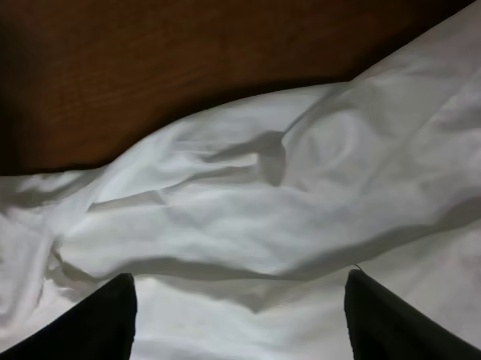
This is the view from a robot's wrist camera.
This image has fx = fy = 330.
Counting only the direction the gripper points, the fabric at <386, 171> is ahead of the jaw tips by 12cm.
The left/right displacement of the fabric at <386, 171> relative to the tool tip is 10cm right.
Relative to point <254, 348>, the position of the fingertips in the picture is higher.
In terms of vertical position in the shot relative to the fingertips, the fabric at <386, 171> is further up.
